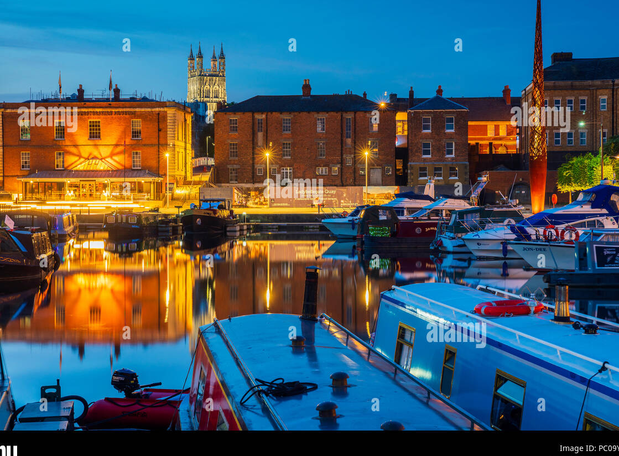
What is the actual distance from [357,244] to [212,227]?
14.3 meters

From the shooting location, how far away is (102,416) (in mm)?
9748

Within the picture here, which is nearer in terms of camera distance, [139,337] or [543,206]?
[139,337]

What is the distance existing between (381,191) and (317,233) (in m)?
14.8

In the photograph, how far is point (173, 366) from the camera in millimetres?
14780

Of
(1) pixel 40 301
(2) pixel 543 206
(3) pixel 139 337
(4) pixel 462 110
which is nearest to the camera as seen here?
(3) pixel 139 337

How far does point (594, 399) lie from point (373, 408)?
212cm

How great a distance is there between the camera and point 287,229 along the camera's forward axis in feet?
194

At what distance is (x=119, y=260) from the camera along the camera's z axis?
37.2 metres

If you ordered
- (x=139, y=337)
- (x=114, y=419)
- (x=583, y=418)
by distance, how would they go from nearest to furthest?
(x=583, y=418) < (x=114, y=419) < (x=139, y=337)

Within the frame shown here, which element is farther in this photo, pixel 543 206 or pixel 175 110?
pixel 175 110

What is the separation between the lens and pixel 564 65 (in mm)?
69356

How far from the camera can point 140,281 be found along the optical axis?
29.3 metres

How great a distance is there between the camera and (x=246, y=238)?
51798 millimetres

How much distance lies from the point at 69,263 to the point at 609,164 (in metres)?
42.7

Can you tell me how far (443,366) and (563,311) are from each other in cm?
169

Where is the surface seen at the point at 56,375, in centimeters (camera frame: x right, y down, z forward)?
(-521, 304, 1389)

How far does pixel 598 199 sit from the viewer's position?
32.7m

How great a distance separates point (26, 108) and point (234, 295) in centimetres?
5705

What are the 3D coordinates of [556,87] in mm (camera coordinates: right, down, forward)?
(24186, -13785, 66612)

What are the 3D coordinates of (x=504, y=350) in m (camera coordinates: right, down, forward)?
(2.27, 1.42, 7.97)

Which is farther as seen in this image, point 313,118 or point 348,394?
point 313,118

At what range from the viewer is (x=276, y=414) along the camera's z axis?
20.5 ft
